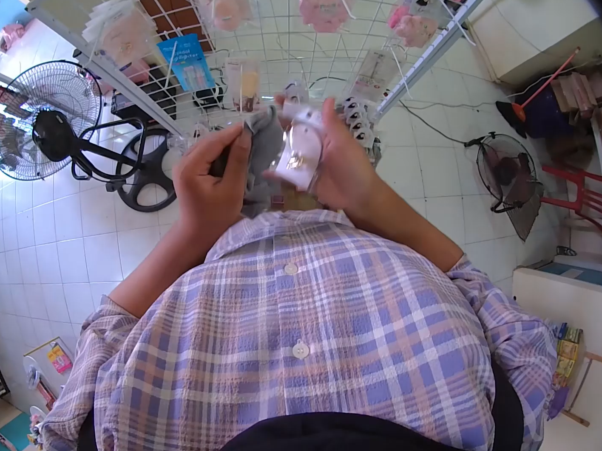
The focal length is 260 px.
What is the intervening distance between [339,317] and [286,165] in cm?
21.0

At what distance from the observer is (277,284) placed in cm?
22.0

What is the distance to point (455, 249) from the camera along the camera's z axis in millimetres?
326

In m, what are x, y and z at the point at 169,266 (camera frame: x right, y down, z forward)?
(-0.144, 0.045, 0.260)

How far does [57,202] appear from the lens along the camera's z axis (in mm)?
1190

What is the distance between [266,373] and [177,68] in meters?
0.55

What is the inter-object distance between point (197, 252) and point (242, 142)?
0.413 feet

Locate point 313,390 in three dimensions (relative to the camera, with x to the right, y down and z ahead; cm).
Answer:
(1.2, 10.6, 14.5)

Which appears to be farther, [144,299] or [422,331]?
[144,299]

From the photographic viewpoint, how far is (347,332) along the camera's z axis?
178mm

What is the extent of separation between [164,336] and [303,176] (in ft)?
0.79

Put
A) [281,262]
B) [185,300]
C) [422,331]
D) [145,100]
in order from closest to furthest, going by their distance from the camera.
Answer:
[422,331], [185,300], [281,262], [145,100]

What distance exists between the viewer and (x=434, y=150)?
1.41 meters

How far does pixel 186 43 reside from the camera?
0.36 meters

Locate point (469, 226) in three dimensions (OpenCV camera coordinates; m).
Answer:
(1.089, -0.010, 1.427)

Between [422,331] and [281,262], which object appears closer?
[422,331]

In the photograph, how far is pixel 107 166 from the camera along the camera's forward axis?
1.16 metres

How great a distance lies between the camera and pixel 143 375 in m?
0.13

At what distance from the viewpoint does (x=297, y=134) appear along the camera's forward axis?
0.31 meters

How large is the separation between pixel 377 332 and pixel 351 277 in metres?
0.05

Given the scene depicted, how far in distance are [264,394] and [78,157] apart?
993 mm

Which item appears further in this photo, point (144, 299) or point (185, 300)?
point (144, 299)

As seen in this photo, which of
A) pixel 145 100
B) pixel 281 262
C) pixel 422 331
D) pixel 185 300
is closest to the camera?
pixel 422 331
